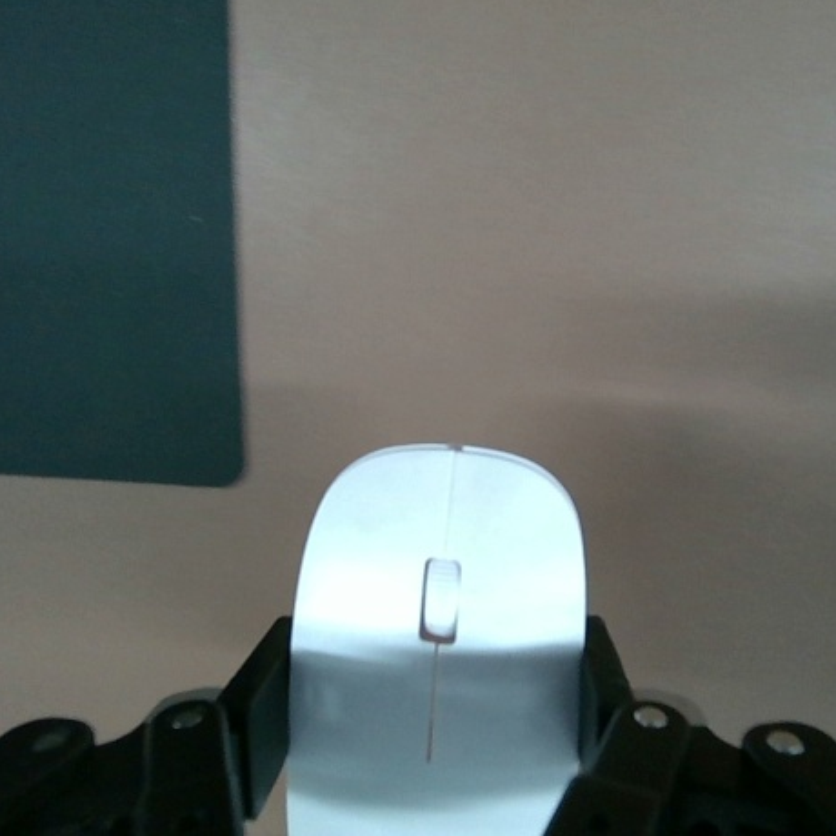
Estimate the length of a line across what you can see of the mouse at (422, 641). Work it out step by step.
True size ≈ 5.7 cm
Endpoints: (291, 637), (582, 646)
Size in the image = √((582 − 291)² + (646 − 637)²) = 291 px
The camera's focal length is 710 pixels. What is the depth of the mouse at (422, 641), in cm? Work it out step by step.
Distance = focal length × true size ÷ size in the image = 710 × 5.7 ÷ 291 = 13.9 cm
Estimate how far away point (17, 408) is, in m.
0.28
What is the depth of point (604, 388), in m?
0.27
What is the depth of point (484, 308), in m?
0.27
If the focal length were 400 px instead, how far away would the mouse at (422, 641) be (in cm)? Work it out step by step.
Distance = focal length × true size ÷ size in the image = 400 × 5.7 ÷ 291 = 7.8 cm
